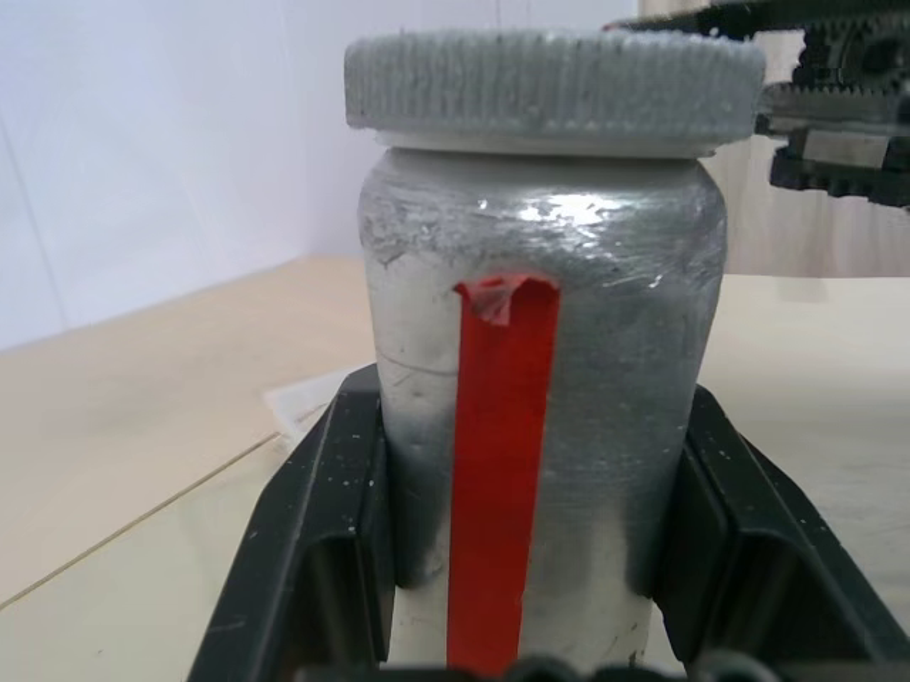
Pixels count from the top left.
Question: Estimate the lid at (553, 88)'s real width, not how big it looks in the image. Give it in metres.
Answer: roughly 0.011 m

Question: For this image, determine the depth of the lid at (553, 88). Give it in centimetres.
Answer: About 5.3 cm.

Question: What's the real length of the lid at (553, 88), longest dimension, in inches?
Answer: Somewhere around 1.8 in.

